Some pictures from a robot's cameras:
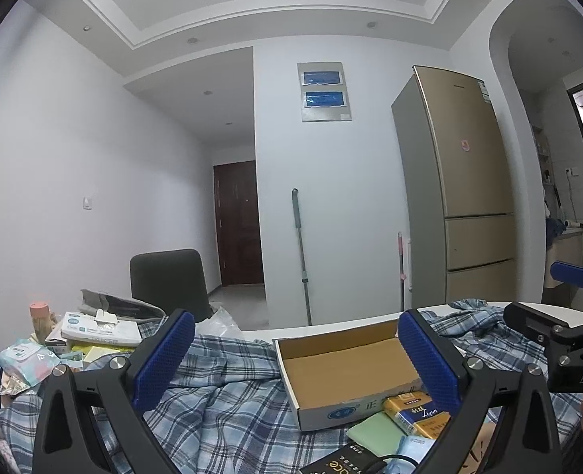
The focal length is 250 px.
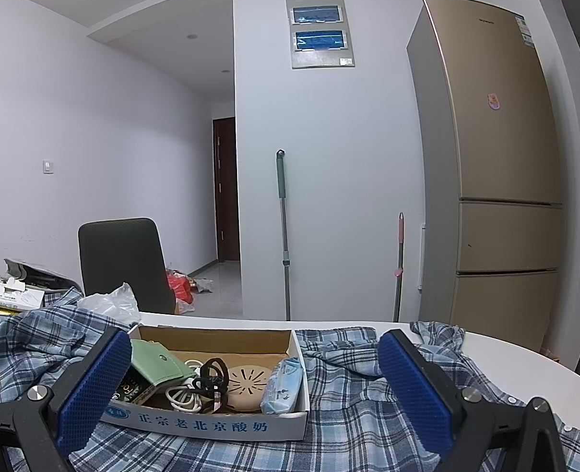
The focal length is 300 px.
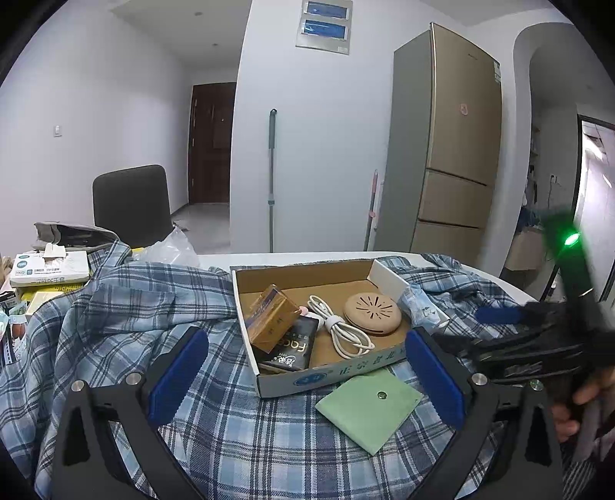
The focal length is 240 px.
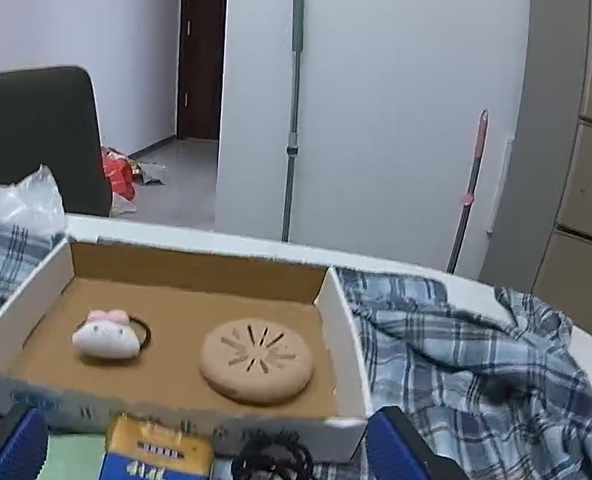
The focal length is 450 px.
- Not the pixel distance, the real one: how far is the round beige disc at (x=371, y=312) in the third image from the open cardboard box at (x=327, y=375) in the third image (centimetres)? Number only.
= 13
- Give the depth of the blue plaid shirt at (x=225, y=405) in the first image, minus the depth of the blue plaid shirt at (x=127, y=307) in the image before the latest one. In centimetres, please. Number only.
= 4
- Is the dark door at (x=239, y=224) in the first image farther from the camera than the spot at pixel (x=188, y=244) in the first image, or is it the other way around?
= dark door at (x=239, y=224) in the first image
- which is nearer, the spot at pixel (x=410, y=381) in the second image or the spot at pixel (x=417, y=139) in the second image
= spot at pixel (x=410, y=381) in the second image
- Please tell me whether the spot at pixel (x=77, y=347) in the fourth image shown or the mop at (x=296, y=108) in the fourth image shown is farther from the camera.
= mop at (x=296, y=108) in the fourth image shown
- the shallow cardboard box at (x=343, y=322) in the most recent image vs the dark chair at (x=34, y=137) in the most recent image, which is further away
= dark chair
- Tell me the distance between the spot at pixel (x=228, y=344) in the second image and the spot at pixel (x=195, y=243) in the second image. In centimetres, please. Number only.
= 347
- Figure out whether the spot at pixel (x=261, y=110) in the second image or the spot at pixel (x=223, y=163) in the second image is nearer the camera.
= spot at pixel (x=261, y=110) in the second image
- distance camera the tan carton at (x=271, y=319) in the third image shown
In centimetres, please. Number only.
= 20
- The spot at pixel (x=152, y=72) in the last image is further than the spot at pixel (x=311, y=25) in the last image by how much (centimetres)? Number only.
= 220
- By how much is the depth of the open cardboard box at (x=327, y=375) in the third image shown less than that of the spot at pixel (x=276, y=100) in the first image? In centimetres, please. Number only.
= 129
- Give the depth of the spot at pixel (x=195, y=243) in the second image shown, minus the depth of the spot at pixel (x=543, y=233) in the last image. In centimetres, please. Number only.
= 271
